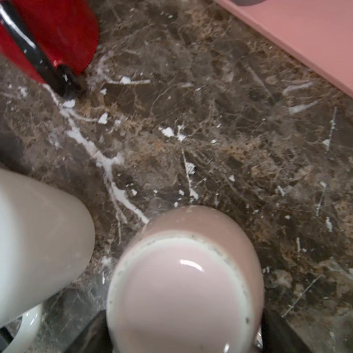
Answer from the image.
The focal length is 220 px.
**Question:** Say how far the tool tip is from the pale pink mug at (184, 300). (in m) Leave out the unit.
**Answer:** 0.022

